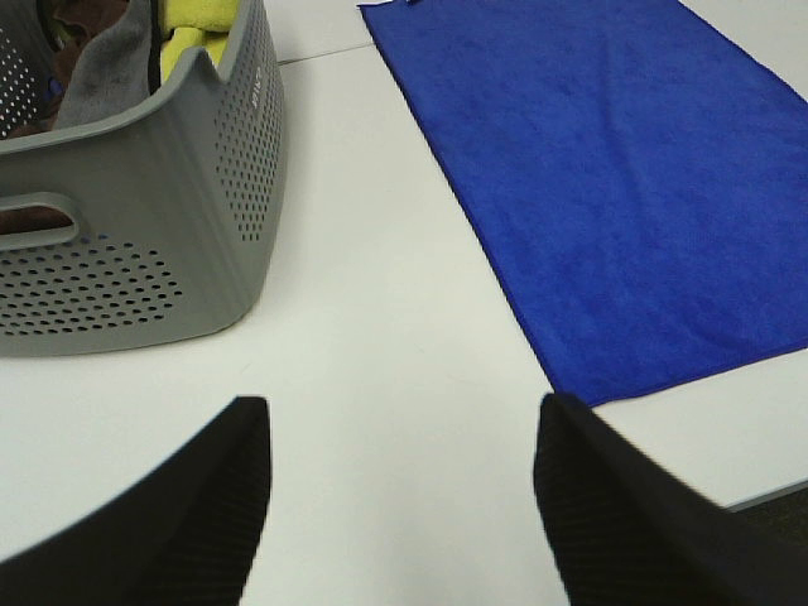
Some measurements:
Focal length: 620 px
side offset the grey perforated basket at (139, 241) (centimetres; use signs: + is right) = -14.9
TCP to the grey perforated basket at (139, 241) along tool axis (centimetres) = 24.8
